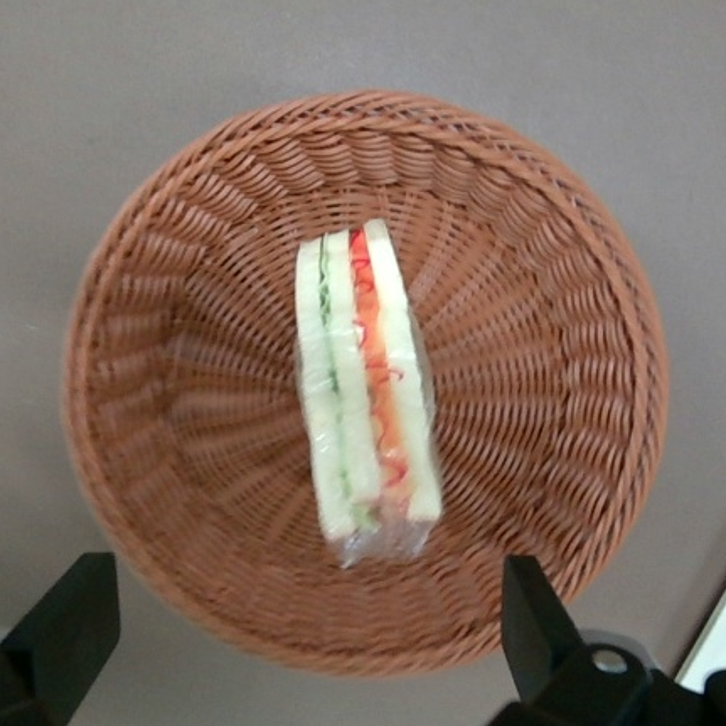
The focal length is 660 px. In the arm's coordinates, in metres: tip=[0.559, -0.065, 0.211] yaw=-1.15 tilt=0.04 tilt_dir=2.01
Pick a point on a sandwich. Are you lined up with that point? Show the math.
Sandwich: pixel (363, 389)
Where the gripper would land: (341, 447)
Offset right in the image ≈ 0.008 m
Offset up in the image ≈ 0.020 m
Image right, in the arm's axes = (cos(yaw), sin(yaw)) = (cos(-1.15), sin(-1.15)) = (0.408, -0.913)
Image up, in the arm's axes = (-sin(yaw), cos(yaw)) = (0.913, 0.408)
Move = offset right × image right + offset up × image up = 0.008 × (0.408, -0.913) + 0.020 × (0.913, 0.408) = (0.022, 0.001) m
Target = tip + move = (0.559, -0.065) + (0.022, 0.001) = (0.581, -0.064) m
Length of the move = √(0.022² + 0.001²) = 0.022 m
Lined up (within 0.02 m)? 0.022 ≥ 0.02, so no
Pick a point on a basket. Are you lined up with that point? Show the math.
Basket: pixel (182, 364)
Where the gripper would land: (341, 447)
Offset right in the image ≈ -0.094 m
Offset up in the image ≈ 0.016 m
Image right, in the arm's axes = (cos(yaw), sin(yaw)) = (cos(-1.15), sin(-1.15)) = (0.408, -0.913)
Image up, in the arm's axes = (-sin(yaw), cos(yaw)) = (0.913, 0.408)
Move = offset right × image right + offset up × image up = -0.094 × (0.408, -0.913) + 0.016 × (0.913, 0.408) = (-0.024, 0.092) m
Target = tip + move = (0.559, -0.065) + (-0.024, 0.092) = (0.535, 0.027) m
Length of the move = √((-0.024)² + 0.092²) = 0.095 m
Lined up (within 0.02 m)? 0.095 ≥ 0.02, so no
